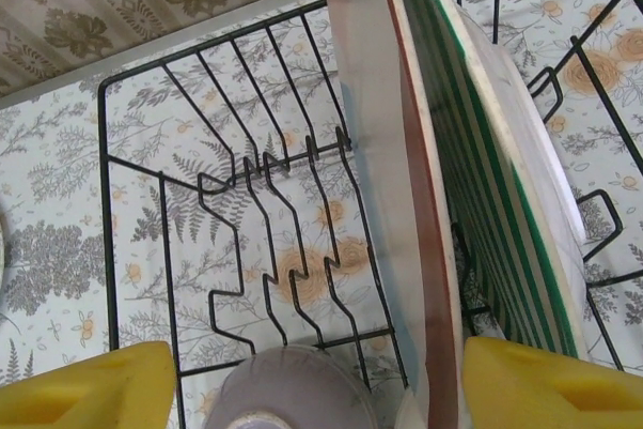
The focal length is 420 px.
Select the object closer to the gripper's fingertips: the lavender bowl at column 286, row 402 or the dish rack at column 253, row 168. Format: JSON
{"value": "lavender bowl"}
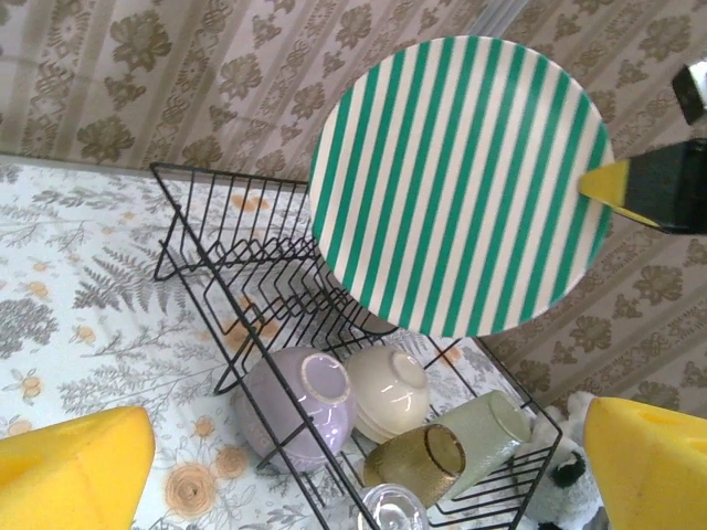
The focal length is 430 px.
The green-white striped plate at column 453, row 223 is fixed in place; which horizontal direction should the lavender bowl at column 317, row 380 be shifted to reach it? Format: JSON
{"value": "right"}
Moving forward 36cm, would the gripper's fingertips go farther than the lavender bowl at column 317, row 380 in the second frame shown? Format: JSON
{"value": true}
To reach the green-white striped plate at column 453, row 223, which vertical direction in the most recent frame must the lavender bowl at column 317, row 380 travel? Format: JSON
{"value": "up"}
